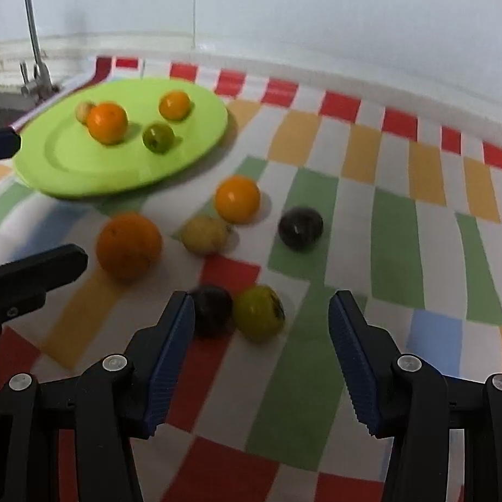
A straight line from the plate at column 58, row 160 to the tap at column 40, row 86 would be 22 cm long.
